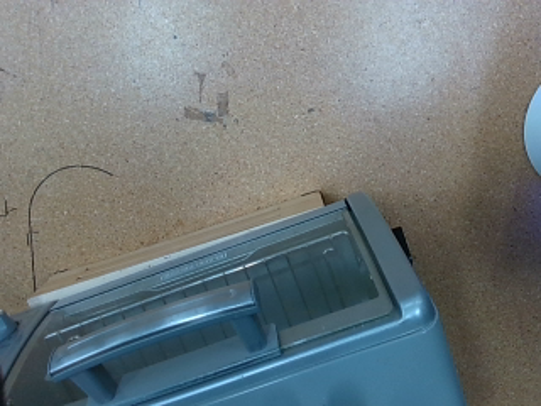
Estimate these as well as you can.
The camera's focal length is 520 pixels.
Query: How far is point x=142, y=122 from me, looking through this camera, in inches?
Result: Estimated at 21 in.
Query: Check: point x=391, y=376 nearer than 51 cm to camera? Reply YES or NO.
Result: YES
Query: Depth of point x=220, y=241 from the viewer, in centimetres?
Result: It's about 48 cm away.
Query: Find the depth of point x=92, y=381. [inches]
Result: Approximately 12 in.
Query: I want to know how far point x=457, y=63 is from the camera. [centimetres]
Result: Estimated at 51 cm.
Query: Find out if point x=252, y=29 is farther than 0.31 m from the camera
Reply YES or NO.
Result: YES
